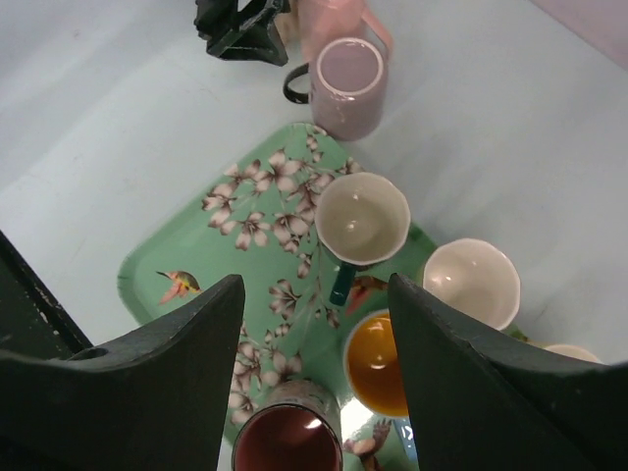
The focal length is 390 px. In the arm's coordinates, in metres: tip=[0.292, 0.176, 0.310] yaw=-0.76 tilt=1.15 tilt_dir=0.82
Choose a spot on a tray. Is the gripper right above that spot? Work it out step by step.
Tray: at (249, 228)
Spot straight below the gripper: (327, 318)
Error right in the picture ≈ -0.091 m
Error up in the picture ≈ 0.106 m
Picture right, in the arm's axes = (cos(yaw), sin(yaw)) = (cos(-0.76), sin(-0.76)) = (0.725, -0.689)
Picture up, in the arm's axes = (-sin(yaw), cos(yaw)) = (0.689, 0.725)
Move = error right × picture right + error up × picture up = -0.091 × (0.725, -0.689) + 0.106 × (0.689, 0.725) = (0.007, 0.140) m
Target = tip + move = (0.292, 0.176) + (0.007, 0.140) = (0.299, 0.316) m
Length of the move = √(0.007² + 0.140²) = 0.140 m
Lined up (within 0.02 m)? 0.140 ≥ 0.02, so no
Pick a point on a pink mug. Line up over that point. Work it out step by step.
Pink mug: at (326, 20)
Spot straight below the gripper: (327, 318)
Error right in the picture ≈ 0.004 m
Error up in the picture ≈ 0.306 m
Picture right, in the arm's axes = (cos(yaw), sin(yaw)) = (cos(-0.76), sin(-0.76)) = (0.725, -0.689)
Picture up, in the arm's axes = (-sin(yaw), cos(yaw)) = (0.689, 0.725)
Move = error right × picture right + error up × picture up = 0.004 × (0.725, -0.689) + 0.306 × (0.689, 0.725) = (0.214, 0.219) m
Target = tip + move = (0.292, 0.176) + (0.214, 0.219) = (0.506, 0.395) m
Length of the move = √(0.214² + 0.219²) = 0.306 m
Lined up before the move (within 0.02 m)? 0.306 ≥ 0.02, so no
